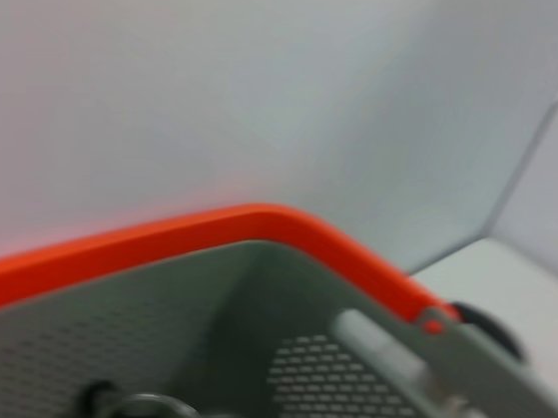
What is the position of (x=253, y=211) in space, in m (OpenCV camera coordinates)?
(-0.017, 0.002, 0.387)

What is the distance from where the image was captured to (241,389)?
44.9 centimetres

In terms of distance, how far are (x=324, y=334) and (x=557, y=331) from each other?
41.0cm

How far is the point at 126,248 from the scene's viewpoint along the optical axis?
1.074 ft

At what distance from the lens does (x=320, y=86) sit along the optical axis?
398 mm

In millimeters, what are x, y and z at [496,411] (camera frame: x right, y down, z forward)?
(115, 108, 324)

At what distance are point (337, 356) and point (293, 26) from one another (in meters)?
0.206

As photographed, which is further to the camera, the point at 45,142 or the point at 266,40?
the point at 266,40

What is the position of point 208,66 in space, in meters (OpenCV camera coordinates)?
(-0.037, -0.074, 0.319)

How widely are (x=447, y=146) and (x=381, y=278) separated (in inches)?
10.66

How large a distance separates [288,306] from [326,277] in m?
0.040

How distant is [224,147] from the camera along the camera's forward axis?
1.183ft

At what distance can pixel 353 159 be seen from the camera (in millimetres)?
477

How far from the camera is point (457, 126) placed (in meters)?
0.580

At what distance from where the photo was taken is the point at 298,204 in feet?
1.495

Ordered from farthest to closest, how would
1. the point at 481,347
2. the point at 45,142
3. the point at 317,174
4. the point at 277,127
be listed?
the point at 317,174, the point at 277,127, the point at 481,347, the point at 45,142

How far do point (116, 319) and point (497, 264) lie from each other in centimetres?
56.1

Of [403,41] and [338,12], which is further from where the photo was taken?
[403,41]

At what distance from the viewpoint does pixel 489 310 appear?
68.4 cm

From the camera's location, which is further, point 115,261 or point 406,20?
point 406,20

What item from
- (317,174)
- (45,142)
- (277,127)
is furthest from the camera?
(317,174)

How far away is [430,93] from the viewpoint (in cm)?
50.8

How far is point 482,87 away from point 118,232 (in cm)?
38.9
